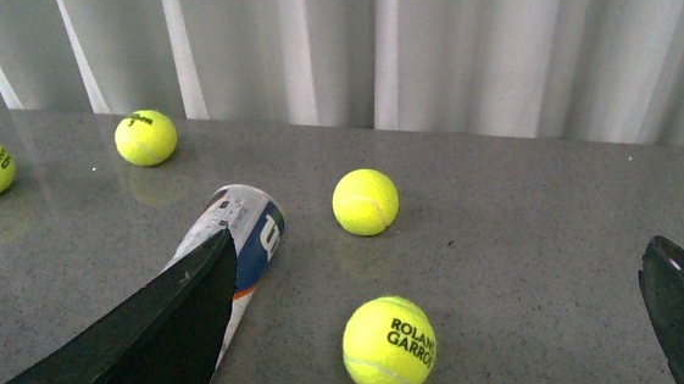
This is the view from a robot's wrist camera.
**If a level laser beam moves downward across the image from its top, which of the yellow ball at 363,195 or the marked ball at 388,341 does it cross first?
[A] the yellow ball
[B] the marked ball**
A

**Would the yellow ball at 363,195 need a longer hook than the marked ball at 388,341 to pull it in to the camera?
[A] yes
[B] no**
A

